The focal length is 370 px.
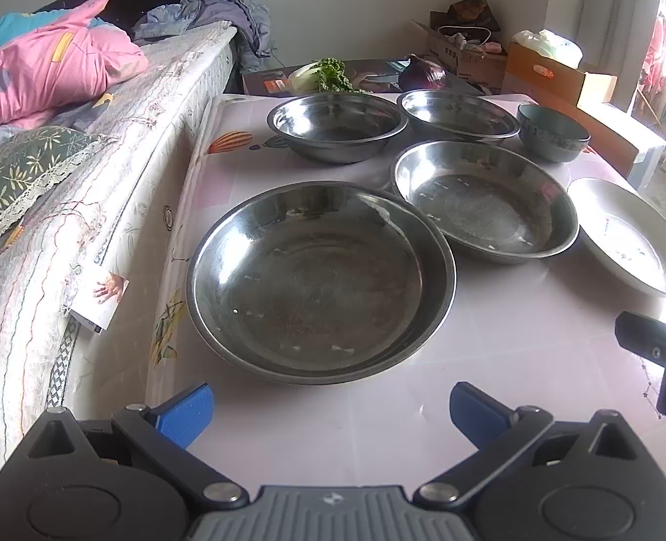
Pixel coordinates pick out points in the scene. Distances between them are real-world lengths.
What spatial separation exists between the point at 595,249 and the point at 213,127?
551 mm

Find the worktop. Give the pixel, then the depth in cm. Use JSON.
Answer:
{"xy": [500, 358], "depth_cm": 24.8}

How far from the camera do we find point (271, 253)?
31.8cm

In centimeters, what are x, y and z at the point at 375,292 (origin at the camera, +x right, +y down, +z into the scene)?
(3.4, 1.7, 28.9)

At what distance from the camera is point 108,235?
36.7 centimetres

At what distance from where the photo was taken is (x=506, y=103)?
60.0 centimetres

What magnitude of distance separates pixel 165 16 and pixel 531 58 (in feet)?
4.754

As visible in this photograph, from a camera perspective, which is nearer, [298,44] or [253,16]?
[253,16]

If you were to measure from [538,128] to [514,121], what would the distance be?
38mm

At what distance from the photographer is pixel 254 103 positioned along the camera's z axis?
0.581 meters

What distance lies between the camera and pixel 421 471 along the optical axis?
0.647ft

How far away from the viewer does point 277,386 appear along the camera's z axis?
240 millimetres

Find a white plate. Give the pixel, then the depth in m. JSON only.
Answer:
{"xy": [633, 235], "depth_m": 0.335}

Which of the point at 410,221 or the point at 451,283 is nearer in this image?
the point at 451,283

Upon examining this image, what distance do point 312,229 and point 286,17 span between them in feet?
5.931

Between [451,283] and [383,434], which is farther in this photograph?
[451,283]

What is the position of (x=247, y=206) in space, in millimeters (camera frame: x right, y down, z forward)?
(-75, -57, 315)

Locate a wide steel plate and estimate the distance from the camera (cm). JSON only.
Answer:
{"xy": [321, 284], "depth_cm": 29.7}

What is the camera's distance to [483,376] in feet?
0.785

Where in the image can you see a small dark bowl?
(554, 130)

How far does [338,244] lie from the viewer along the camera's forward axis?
1.074ft
